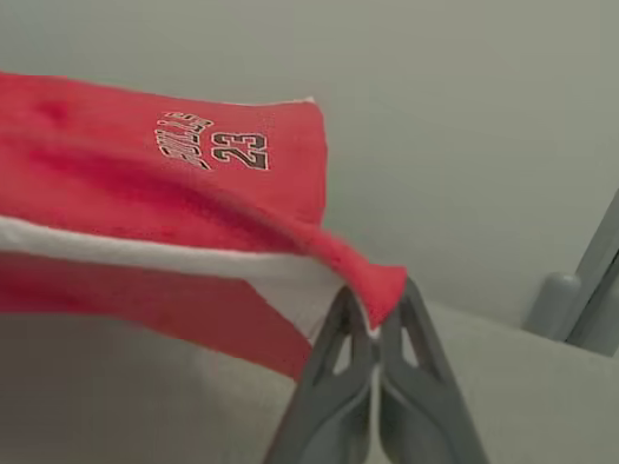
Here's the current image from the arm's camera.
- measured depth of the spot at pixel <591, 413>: 29.1 centimetres
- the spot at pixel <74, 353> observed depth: 28.6 centimetres
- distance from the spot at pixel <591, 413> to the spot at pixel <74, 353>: 26.1 centimetres
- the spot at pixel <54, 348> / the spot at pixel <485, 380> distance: 21.5 centimetres
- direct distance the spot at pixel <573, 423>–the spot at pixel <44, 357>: 26.1 centimetres
